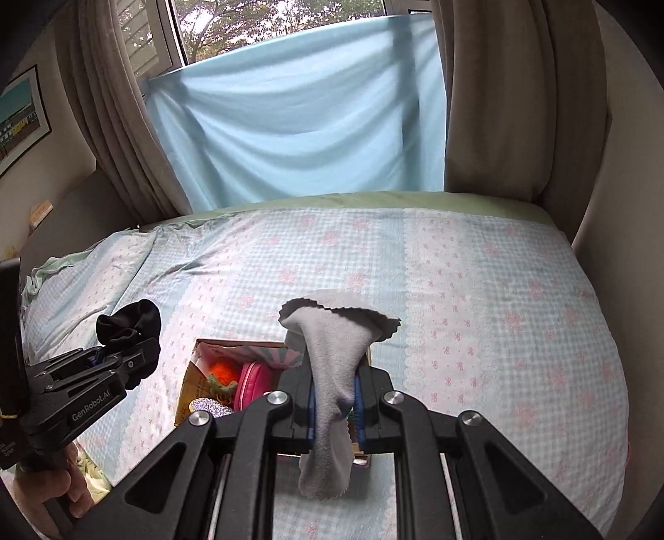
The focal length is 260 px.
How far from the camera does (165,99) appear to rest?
0.73 m

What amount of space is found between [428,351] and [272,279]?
1.259 feet

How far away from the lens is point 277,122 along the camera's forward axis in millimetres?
818

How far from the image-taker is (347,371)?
0.10 m

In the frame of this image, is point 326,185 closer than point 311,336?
No

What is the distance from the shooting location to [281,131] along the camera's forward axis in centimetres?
84.7

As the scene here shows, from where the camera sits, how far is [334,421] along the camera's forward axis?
0.09 m

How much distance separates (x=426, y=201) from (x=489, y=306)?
0.38 metres

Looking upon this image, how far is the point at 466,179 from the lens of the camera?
68.8cm

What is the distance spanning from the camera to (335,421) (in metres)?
0.09

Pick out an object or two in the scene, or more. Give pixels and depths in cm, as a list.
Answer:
- box (187,380): 35.7 cm
- grey cloth (332,374): 9.5 cm

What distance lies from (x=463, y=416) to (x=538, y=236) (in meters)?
0.72

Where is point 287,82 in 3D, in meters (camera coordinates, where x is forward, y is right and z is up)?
(0.693, -0.163, 0.720)

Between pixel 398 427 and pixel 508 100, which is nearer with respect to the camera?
pixel 398 427

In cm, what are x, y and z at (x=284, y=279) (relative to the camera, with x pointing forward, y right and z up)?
(58.9, -11.2, 0.8)

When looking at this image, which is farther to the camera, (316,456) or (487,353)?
(487,353)

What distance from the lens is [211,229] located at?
801mm

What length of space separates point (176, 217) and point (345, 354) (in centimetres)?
115.7
